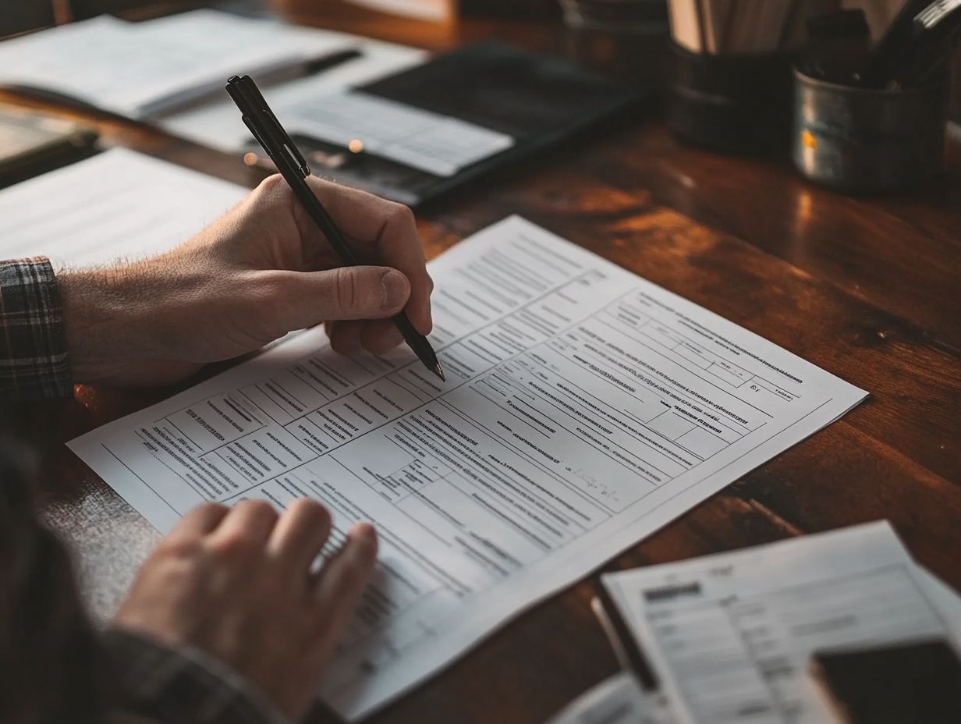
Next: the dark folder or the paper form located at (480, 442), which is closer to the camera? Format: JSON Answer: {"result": "paper form"}
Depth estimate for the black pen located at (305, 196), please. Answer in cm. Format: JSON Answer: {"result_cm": 63.2}
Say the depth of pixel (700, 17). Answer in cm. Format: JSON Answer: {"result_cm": 74.5}
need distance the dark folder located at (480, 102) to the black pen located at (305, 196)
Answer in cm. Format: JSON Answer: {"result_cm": 22.7}
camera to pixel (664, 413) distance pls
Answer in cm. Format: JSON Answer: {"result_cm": 59.0}
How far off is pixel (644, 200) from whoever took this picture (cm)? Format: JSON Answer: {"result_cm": 75.3}
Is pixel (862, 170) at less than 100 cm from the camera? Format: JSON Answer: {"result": true}
